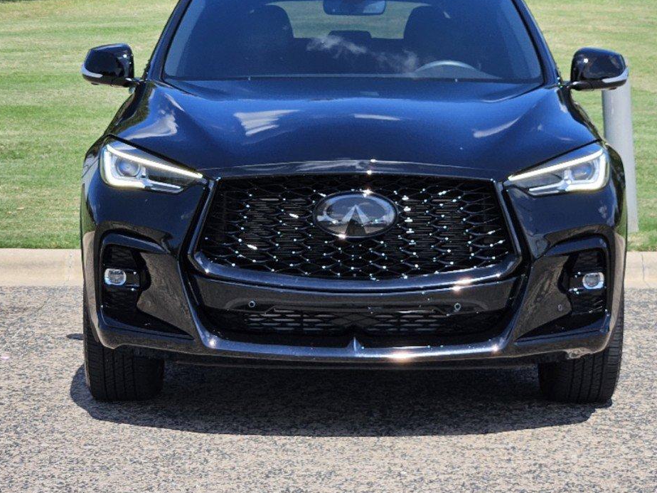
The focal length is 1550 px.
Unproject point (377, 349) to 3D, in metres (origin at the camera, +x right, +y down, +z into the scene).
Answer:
(0.18, 0.37, 5.52)

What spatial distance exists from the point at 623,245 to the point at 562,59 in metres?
14.8

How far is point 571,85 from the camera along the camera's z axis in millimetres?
6605

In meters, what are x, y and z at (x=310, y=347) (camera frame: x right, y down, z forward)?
(-0.06, 0.36, 5.51)

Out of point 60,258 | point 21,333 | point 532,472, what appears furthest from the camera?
point 60,258

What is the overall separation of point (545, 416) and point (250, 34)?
2166 mm

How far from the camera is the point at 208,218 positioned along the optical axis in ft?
17.9

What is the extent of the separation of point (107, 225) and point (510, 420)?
172cm

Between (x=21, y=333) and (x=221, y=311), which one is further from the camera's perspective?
(x=21, y=333)

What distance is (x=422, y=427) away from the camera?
5904 mm

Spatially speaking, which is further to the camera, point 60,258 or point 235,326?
point 60,258

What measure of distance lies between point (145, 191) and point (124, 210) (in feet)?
0.34

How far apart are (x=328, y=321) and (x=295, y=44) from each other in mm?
1811

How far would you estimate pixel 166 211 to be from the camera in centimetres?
551

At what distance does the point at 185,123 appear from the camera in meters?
5.83

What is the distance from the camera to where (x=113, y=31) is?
24.0 m

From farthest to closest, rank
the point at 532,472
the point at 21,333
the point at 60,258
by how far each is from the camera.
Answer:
1. the point at 60,258
2. the point at 21,333
3. the point at 532,472

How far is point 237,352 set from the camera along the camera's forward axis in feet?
18.1

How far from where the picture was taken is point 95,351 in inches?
236

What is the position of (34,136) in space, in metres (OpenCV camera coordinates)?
(-2.77, -1.04, 14.63)

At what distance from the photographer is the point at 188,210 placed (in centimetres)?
547

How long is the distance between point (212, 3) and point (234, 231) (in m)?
1.99
